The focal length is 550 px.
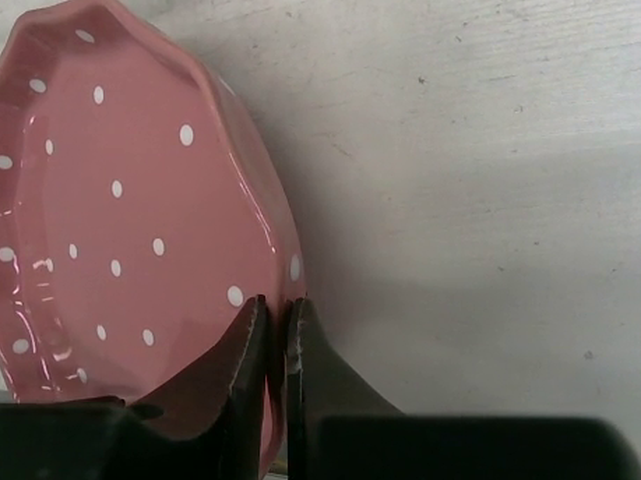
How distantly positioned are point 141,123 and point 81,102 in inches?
1.48

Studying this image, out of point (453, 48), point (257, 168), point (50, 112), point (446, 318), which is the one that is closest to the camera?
point (257, 168)

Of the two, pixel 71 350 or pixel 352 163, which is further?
pixel 71 350

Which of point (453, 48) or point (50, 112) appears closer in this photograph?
point (453, 48)

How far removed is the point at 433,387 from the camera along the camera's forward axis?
0.200m

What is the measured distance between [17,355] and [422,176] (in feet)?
0.614

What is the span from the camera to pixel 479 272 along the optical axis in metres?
0.184

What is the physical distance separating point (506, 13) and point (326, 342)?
0.116 metres

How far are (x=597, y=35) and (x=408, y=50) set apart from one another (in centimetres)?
5.4

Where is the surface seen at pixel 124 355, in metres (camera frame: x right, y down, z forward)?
(-0.074, 0.044, 0.203)

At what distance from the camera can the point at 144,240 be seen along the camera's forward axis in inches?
7.31

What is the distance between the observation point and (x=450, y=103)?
17.6 cm

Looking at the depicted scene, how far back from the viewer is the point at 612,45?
0.154 m

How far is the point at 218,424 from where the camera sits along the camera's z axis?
0.065m

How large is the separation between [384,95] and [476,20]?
0.036 m

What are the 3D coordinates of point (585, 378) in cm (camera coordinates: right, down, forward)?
(8.5, 4.5, 17.6)

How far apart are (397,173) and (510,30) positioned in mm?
55

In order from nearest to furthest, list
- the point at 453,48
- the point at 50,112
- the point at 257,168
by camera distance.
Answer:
1. the point at 257,168
2. the point at 453,48
3. the point at 50,112

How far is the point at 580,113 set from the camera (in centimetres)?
16.1

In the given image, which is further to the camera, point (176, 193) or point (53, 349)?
point (53, 349)

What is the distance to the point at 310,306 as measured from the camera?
0.453 feet

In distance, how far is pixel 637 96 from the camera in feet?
0.504

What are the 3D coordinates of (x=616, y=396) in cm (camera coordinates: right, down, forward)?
(9.4, 5.0, 17.3)
